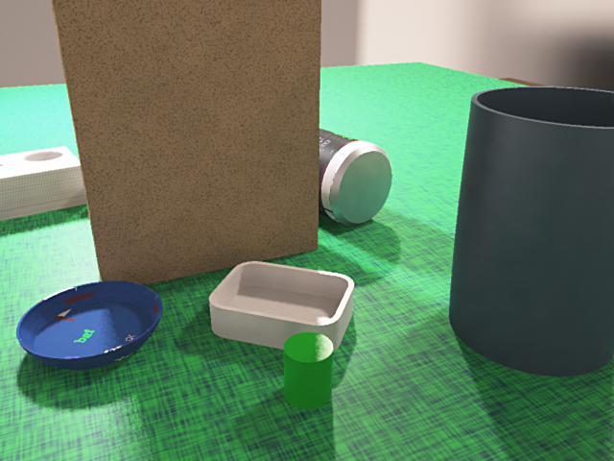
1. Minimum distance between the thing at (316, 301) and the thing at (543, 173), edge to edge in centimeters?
5.5
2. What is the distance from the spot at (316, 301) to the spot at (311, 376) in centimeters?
9.0
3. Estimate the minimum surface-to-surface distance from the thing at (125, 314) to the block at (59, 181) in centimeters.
16.6
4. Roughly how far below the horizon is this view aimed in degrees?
25
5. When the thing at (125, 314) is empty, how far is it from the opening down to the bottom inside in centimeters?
1.0
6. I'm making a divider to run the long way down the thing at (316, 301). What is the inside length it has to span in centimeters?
6.9
